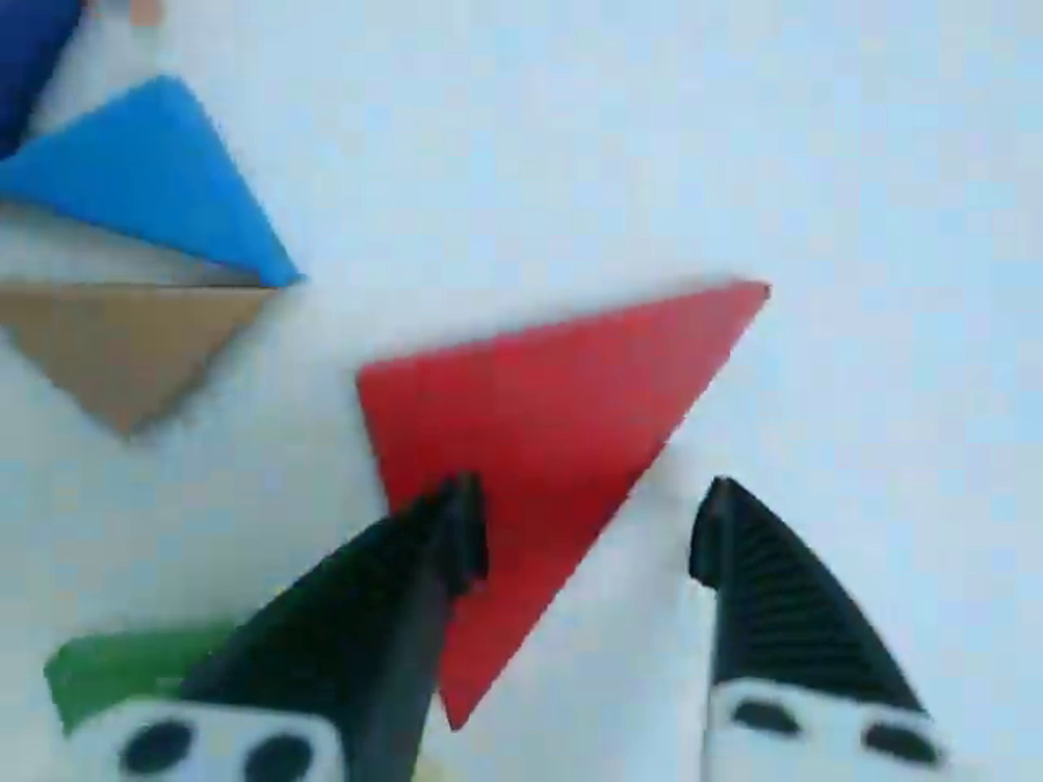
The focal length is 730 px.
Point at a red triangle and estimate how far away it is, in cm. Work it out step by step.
Pixel: (556, 432)
Edge pixels: (404, 357), (617, 510)
Size in pixels = √((617 - 404)² + (510 - 357)²) = 262 px
Physical size ≈ 4.6 cm
Depth = focal length · physical size / size in pixels = 730 · 4.6 / 262 = 12.8 cm
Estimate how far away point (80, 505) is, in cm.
12.5
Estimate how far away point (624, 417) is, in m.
0.125
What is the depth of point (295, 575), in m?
0.130
